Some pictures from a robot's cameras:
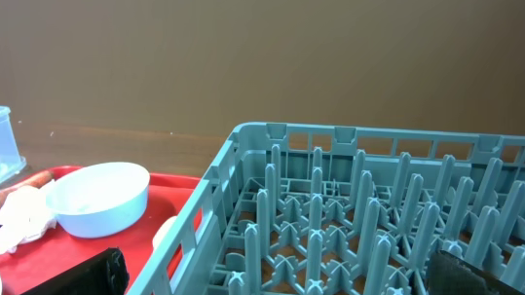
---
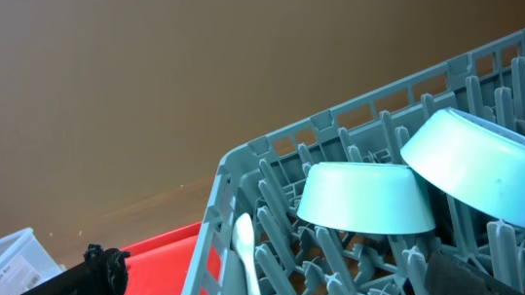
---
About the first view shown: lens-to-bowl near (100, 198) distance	43 centimetres
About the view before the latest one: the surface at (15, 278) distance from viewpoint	33 centimetres
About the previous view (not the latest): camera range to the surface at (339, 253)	33 centimetres
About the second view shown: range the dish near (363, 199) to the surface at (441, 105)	24 centimetres
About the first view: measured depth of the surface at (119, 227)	38 centimetres
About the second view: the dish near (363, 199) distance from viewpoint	24 centimetres
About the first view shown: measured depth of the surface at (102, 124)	70 centimetres
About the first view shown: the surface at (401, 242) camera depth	34 centimetres
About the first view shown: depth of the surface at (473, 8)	47 centimetres
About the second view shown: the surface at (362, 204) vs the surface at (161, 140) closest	the surface at (362, 204)
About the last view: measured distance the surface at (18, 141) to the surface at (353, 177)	71 centimetres
